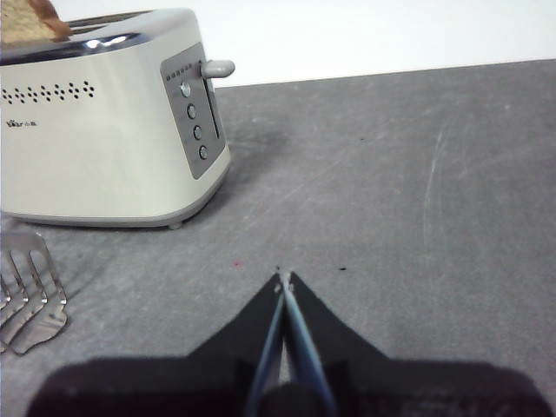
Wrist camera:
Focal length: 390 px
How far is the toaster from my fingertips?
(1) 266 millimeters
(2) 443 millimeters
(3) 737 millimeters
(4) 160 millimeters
1
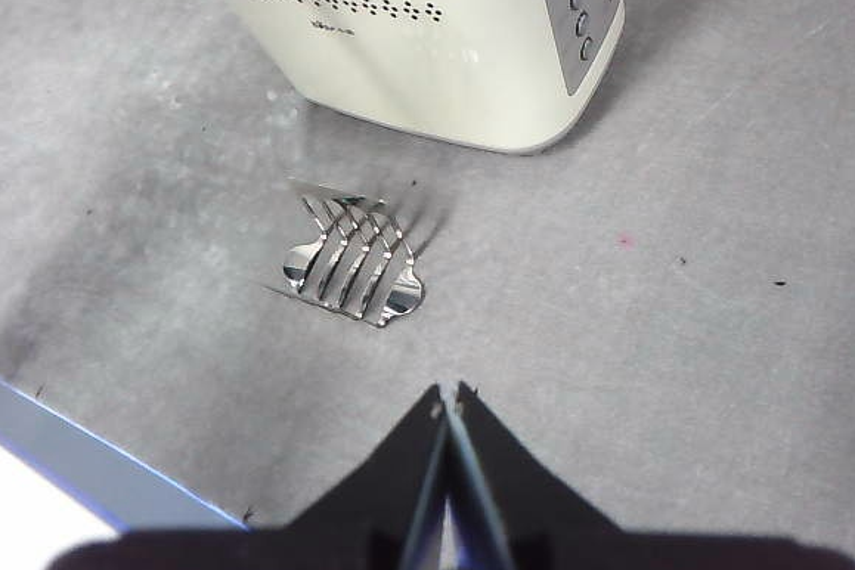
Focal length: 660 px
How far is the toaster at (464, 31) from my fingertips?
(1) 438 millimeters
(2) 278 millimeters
2
